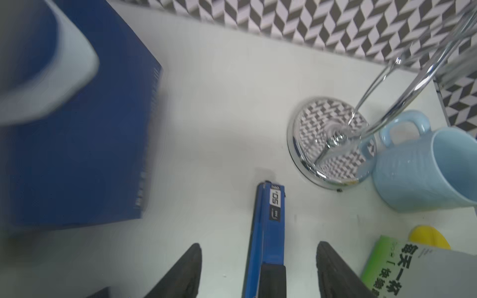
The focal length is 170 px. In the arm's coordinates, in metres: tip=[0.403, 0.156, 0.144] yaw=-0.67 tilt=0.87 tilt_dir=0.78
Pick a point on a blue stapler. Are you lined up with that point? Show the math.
Blue stapler: pixel (268, 227)
Where the gripper would land if it went straight down: (236, 238)
Gap right in the picture ~ 0.031 m
Gap up in the picture ~ 0.012 m
Picture right, in the arm's axes = (cos(yaw), sin(yaw)) = (cos(-0.67), sin(-0.67)) = (0.784, -0.621)
Picture up, in the arm's axes = (-sin(yaw), cos(yaw)) = (0.621, 0.784)
Move = gap right * picture right + gap up * picture up = 0.031 * (0.784, -0.621) + 0.012 * (0.621, 0.784) = (0.032, -0.010) m
Goal = tip + move = (0.403, 0.156) + (0.032, -0.010) = (0.435, 0.146) m
Distance to move = sqrt(0.032**2 + (-0.010)**2) = 0.034 m
Lined up (within 0.02 m)? 0.034 >= 0.02, so no
